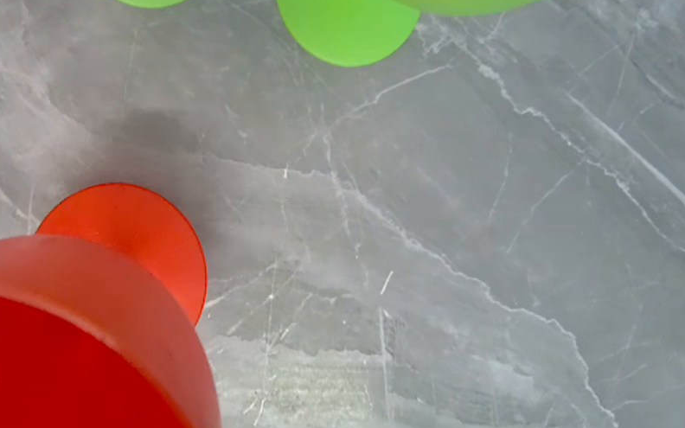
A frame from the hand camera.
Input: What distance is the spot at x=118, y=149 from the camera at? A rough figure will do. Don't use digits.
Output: ten inches
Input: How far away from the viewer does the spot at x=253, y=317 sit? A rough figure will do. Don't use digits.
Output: eleven inches
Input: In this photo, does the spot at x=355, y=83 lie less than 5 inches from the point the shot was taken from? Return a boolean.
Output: false
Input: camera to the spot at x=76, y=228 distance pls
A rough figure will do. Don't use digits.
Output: nine inches
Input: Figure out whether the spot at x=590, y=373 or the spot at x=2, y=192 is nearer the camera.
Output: the spot at x=2, y=192
